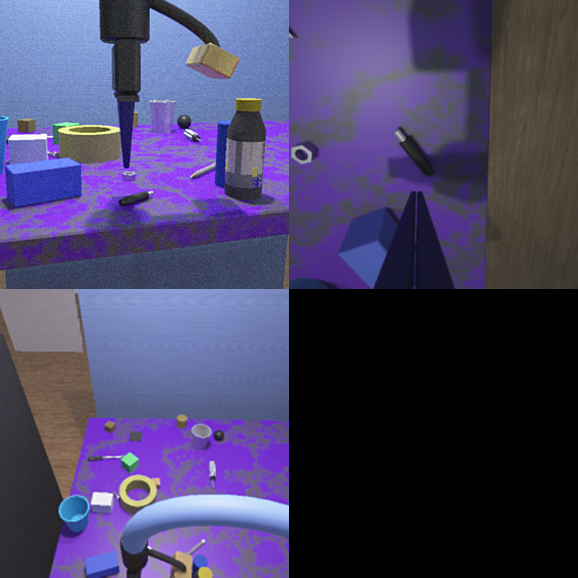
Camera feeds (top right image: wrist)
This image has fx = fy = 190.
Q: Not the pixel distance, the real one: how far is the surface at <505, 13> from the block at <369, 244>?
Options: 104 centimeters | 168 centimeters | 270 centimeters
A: 104 centimeters
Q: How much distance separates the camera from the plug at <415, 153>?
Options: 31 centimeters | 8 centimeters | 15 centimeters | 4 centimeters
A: 15 centimeters
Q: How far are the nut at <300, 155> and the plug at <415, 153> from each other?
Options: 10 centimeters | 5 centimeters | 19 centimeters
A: 10 centimeters
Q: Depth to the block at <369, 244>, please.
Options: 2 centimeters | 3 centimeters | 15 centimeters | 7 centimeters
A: 15 centimeters
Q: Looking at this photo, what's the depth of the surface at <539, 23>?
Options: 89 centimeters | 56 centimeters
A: 89 centimeters
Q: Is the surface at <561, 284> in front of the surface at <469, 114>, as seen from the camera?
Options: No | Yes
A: No
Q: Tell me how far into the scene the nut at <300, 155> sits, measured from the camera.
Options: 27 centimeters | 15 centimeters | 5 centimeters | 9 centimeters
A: 15 centimeters
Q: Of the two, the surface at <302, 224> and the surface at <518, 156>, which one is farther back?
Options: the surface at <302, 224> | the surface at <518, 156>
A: the surface at <518, 156>
